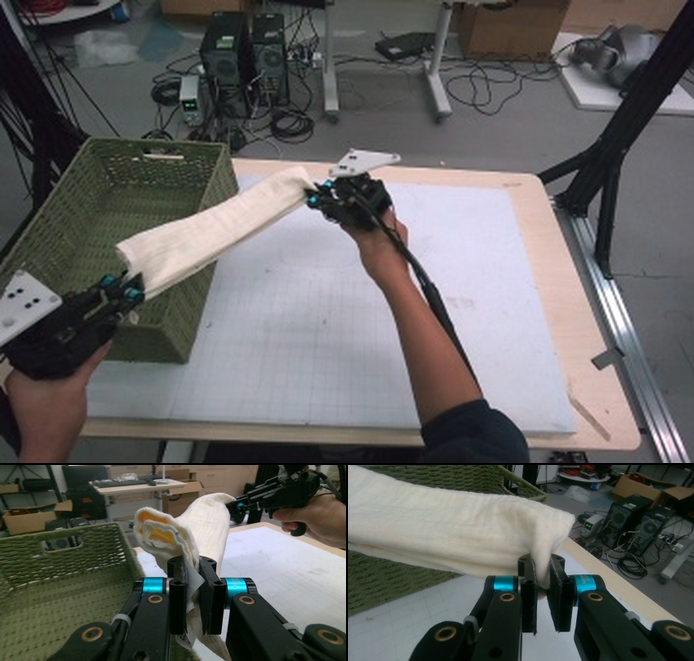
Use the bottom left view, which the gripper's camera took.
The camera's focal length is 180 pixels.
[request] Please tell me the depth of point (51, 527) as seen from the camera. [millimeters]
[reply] 1497 millimeters from the camera.
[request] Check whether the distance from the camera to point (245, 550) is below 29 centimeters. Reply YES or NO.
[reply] NO.
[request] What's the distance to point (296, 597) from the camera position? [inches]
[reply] Depth: 14.8 inches.
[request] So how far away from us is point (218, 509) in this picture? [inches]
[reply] I'd estimate 11.0 inches.
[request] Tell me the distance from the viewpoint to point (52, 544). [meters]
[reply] It's 1.423 meters away.
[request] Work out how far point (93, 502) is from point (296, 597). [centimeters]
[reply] approx 276.5 centimeters
